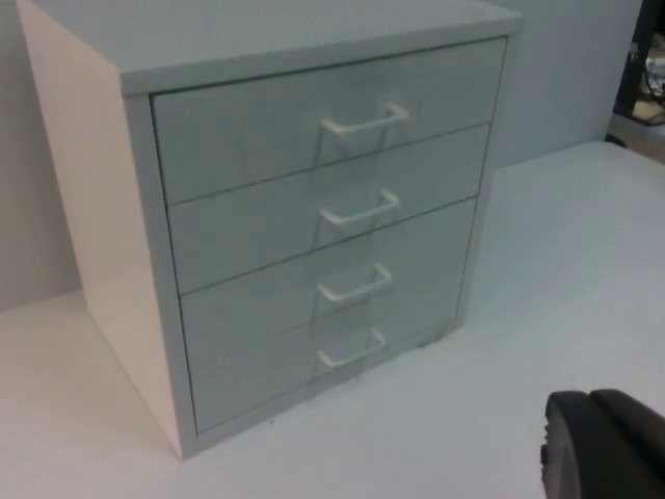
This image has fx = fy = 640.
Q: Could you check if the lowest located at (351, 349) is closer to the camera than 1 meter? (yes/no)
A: yes
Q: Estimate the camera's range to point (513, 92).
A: about 1.034 meters
